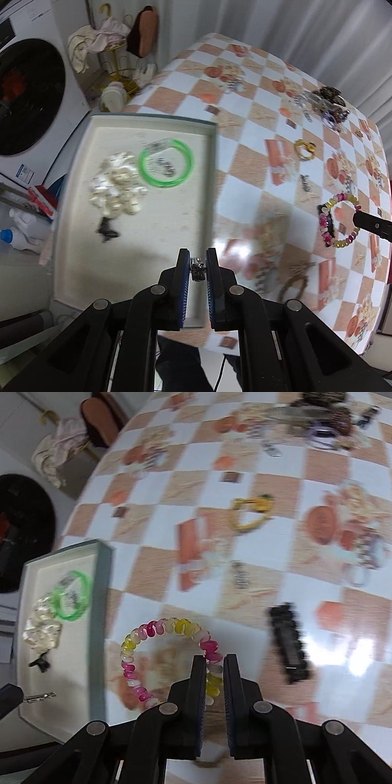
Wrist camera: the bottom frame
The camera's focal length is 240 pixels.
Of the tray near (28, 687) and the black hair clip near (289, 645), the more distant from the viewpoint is the tray.
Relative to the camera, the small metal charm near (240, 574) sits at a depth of 25.5 cm.
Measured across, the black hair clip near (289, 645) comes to 2.8 cm.
